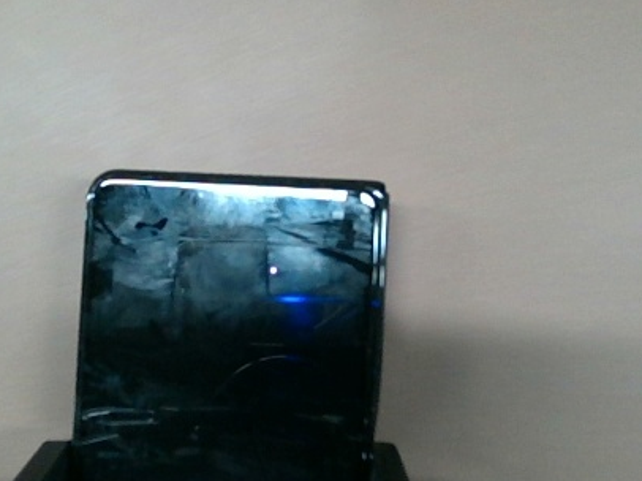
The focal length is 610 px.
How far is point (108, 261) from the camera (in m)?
0.142
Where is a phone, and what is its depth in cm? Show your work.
Location: (236, 287)
Endpoints: (77, 395), (375, 409)
Span in pixels = sqrt((375 - 77)^2 + (409 - 395)^2) = 298 px
Physical span: about 6.9 cm
Distance from the camera = focal length * physical span / span in pixels = 610 * 6.9 / 298 = 14.1 cm
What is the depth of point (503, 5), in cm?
15.9
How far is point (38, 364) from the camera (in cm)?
16.1
